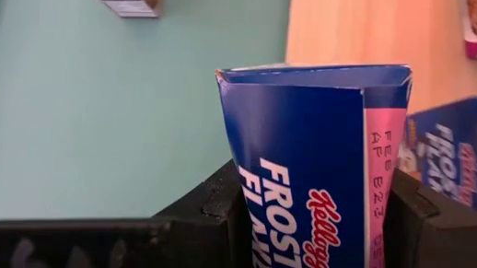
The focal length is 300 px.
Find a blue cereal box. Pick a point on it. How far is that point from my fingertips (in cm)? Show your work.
Where the fingertips would meet: at (303, 157), depth: about 11.0 cm
Blue cereal box: at (315, 117), depth: about 5.9 cm
Ahead = object depth - fingertip depth = 5.9 - 11.0 = -5.1 cm
Right of the fingertips: about -0.2 cm
Down from the fingertips: about -1.7 cm
Straight-line distance = sqrt(ahead^2 + right^2 + down^2) = sqrt((-5.1)^2 + (-0.2)^2 + (-1.7)^2) = 5.4 cm
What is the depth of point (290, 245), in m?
0.067
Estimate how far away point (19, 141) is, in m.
0.291
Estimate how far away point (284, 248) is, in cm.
6.7
